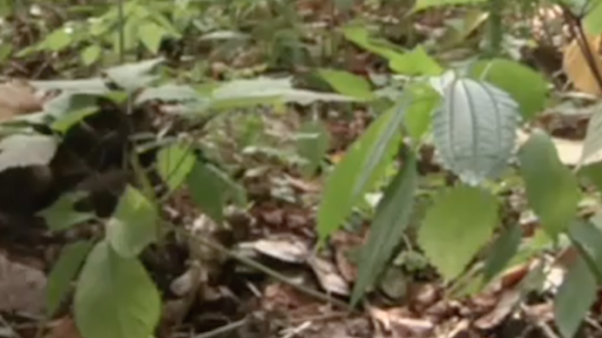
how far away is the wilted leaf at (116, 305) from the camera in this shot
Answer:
Approximately 5.8 feet.
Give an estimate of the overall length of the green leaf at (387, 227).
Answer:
Approximately 0.4 feet.
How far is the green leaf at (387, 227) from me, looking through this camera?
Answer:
Approximately 5.7 feet.
